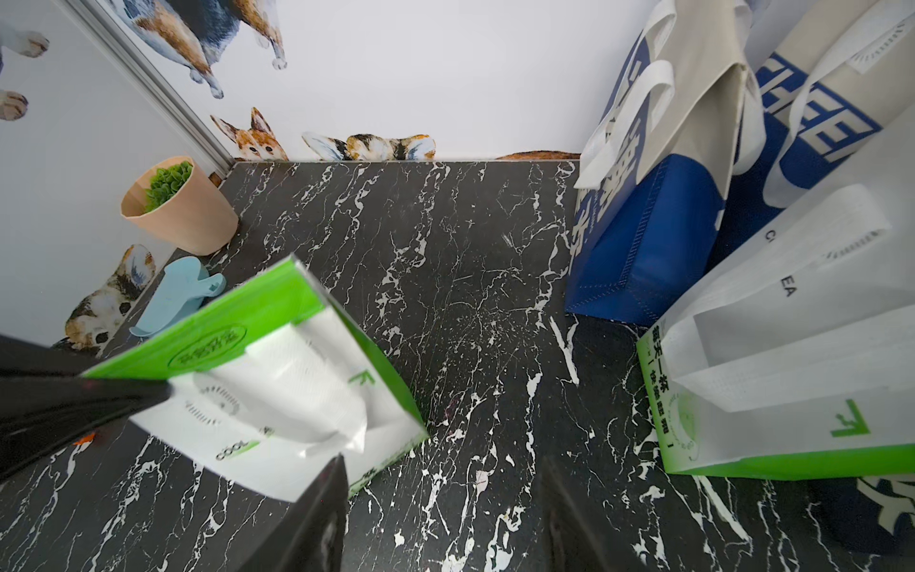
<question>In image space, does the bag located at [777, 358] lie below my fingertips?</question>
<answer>No.</answer>
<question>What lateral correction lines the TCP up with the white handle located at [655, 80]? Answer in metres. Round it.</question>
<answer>0.14m to the right.</answer>
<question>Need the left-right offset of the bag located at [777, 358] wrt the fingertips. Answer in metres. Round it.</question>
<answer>0.17m to the right.</answer>
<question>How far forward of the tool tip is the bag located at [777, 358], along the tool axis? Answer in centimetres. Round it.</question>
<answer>Approximately 7cm.</answer>
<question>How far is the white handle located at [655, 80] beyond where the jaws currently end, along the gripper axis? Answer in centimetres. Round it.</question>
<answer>Approximately 19cm.</answer>
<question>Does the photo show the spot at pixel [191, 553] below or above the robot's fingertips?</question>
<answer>Below.</answer>
